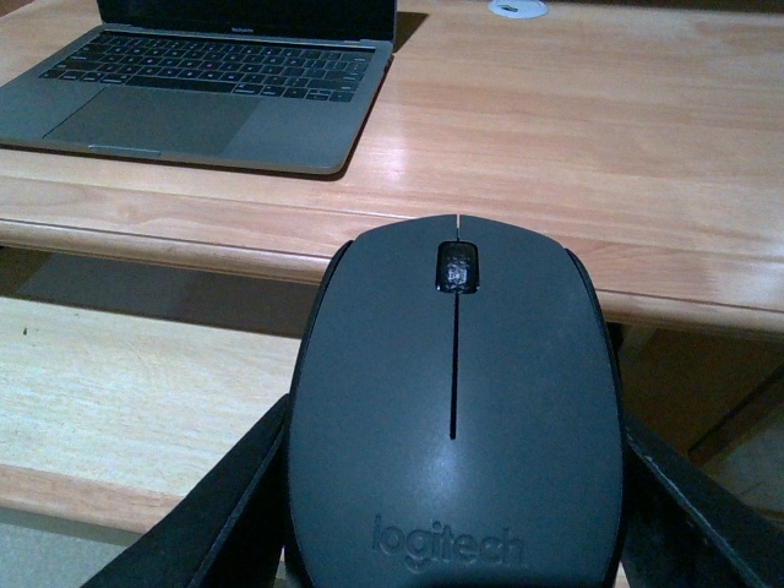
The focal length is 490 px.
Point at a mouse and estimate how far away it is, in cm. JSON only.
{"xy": [456, 450], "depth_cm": 7.4}
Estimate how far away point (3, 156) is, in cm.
35.1
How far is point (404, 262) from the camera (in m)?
0.098
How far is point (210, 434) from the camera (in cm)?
28.6
